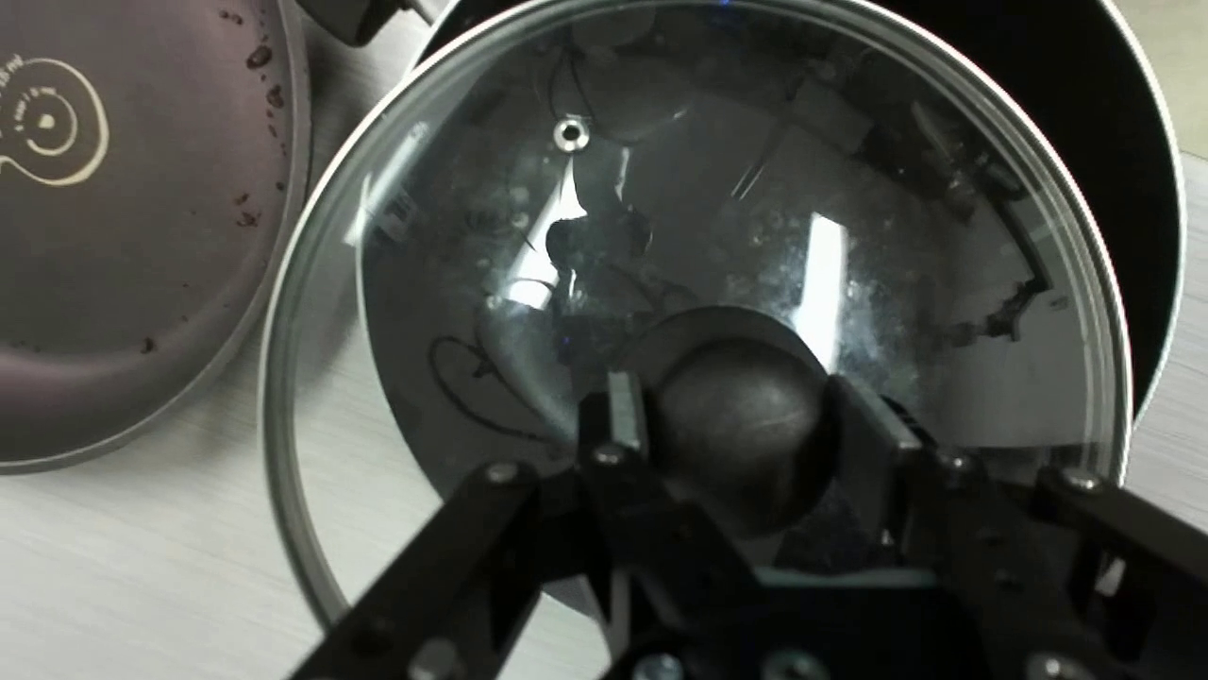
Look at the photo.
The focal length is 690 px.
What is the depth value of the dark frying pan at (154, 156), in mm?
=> Around 329 mm.
